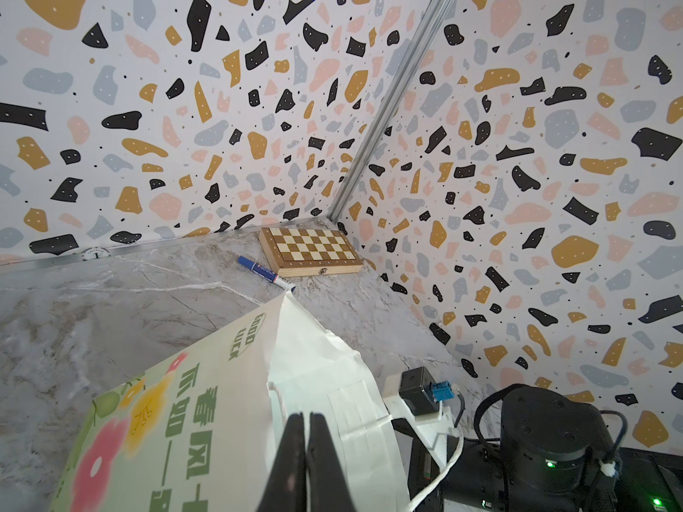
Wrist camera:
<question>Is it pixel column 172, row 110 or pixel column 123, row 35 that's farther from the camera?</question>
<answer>Pixel column 172, row 110.</answer>
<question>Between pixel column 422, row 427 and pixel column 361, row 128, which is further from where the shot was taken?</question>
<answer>Pixel column 361, row 128.</answer>
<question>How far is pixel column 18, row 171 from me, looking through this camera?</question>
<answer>329 mm.</answer>
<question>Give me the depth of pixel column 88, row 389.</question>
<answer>316 mm.</answer>
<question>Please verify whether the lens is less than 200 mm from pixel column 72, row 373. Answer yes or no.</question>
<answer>No.</answer>
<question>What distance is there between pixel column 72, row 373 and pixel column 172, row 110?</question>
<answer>366 mm.</answer>
